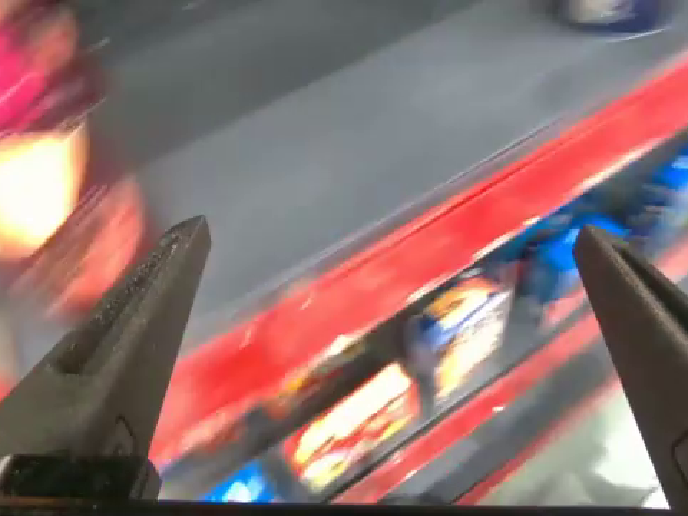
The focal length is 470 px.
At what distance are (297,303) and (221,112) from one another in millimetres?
160

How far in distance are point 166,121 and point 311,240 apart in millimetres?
150

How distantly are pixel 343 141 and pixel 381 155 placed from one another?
27 millimetres

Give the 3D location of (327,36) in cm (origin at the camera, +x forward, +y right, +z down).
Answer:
(36.0, -1.2, -16.9)

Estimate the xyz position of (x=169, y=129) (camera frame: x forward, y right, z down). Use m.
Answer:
(0.307, -0.112, -0.083)

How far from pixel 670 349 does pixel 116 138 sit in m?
0.32

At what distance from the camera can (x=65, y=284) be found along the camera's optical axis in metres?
0.19

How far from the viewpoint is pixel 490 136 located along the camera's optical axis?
0.27 meters

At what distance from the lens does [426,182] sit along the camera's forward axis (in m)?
0.25

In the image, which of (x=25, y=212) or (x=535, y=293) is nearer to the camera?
(x=25, y=212)

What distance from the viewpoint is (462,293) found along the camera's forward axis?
47.8 centimetres

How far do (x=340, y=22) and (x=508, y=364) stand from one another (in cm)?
42.5

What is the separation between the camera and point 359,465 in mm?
515

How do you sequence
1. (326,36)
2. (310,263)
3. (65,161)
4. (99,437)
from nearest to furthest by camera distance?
(99,437) → (65,161) → (310,263) → (326,36)

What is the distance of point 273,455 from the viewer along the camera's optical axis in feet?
1.75

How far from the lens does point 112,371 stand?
0.259 feet

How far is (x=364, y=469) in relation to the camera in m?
0.52

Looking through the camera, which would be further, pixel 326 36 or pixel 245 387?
pixel 326 36

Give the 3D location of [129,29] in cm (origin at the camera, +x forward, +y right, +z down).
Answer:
(38.1, -17.2, -18.4)

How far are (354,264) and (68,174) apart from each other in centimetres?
12.5

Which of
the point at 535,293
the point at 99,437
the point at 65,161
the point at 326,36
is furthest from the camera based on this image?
the point at 535,293

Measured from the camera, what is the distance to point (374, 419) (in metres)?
0.48

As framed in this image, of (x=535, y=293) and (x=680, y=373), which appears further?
(x=535, y=293)
